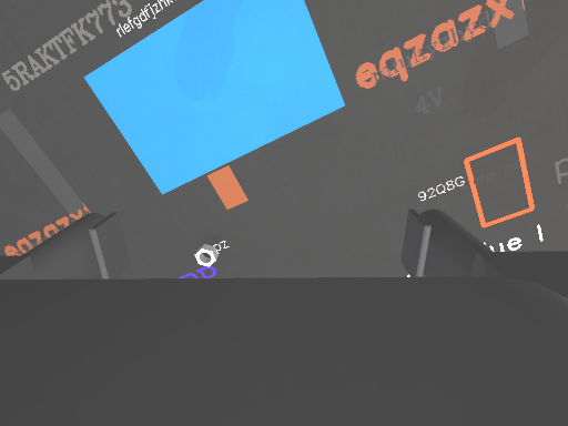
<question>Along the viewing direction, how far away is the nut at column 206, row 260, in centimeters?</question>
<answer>16.2 cm</answer>
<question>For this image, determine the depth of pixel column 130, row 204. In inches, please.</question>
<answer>6.1 in</answer>
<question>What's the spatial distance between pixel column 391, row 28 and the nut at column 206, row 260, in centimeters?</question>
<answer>13.2 cm</answer>
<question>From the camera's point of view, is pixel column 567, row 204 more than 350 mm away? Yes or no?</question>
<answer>no</answer>
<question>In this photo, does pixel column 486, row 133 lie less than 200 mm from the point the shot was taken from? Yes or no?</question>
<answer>yes</answer>
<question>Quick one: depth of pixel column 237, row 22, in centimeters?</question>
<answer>12.0 cm</answer>
